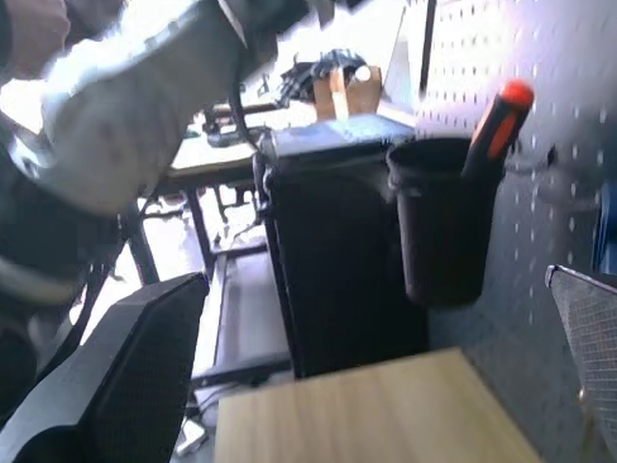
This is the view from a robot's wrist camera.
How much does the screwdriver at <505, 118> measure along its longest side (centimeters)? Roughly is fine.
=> 7
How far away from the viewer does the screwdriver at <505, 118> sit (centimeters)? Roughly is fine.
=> 31
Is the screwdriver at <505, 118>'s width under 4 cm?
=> yes
